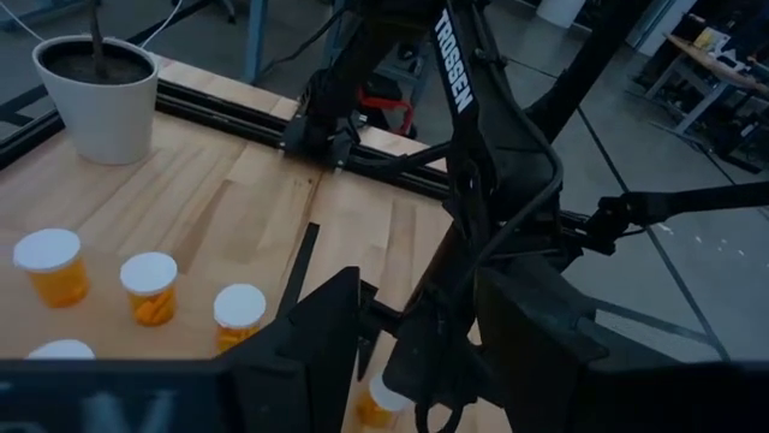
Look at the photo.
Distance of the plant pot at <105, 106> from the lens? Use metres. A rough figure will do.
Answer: 0.49 m, roughly.
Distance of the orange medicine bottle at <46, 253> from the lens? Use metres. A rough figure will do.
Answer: 0.34 m, roughly.
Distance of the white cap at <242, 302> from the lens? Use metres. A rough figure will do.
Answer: 0.36 m, roughly.
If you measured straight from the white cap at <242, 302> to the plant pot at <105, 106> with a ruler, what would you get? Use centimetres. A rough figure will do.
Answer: Estimated: 34 cm.
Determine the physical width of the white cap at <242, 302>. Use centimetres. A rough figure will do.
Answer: I'd say 4 cm.
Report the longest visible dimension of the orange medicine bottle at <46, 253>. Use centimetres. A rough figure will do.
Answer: About 8 cm, I think.
